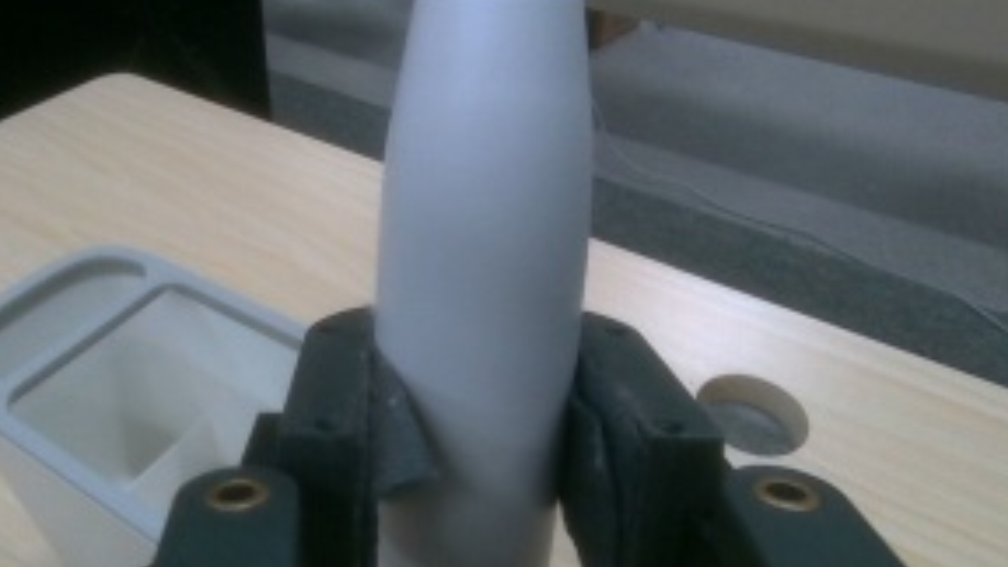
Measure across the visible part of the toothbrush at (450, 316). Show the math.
Real span: about 2.4 cm
Edges: (375, 312), (577, 324)
Apparent span = sqrt((577 - 375)^2 + (324 - 312)^2) = 202 px
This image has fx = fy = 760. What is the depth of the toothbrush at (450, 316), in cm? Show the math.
Depth = focal length * real span / apparent span = 760 * 2.4 / 202 = 9.0 cm
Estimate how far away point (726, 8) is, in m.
1.400
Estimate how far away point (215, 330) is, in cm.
26.1
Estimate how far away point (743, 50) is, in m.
2.181
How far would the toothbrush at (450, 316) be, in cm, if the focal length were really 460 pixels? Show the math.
Depth = focal length * real span / apparent span = 460 * 2.4 / 202 = 5.5 cm
